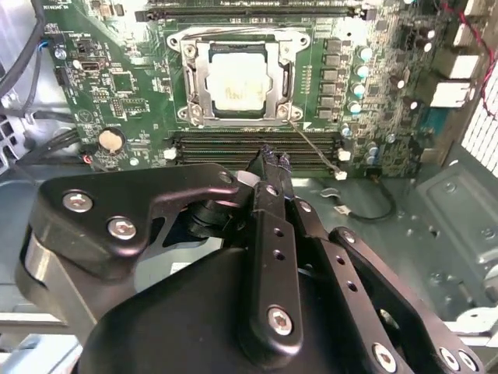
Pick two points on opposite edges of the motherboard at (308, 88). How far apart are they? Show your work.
Physical size ≈ 30.2 cm
Opposite edges: (64, 88), (470, 88)
Apparent size = 470 - 64 = 406 px
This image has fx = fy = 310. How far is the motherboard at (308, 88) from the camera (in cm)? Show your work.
Distance from the camera = focal length * physical size / apparent size = 310 * 30.2 / 406 = 23.1 cm
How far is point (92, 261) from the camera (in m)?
0.065
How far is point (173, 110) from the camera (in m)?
0.254
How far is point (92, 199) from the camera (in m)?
0.073
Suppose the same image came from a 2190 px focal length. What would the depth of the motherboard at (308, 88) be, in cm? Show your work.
Distance from the camera = focal length * physical size / apparent size = 2190 * 30.2 / 406 = 162.9 cm
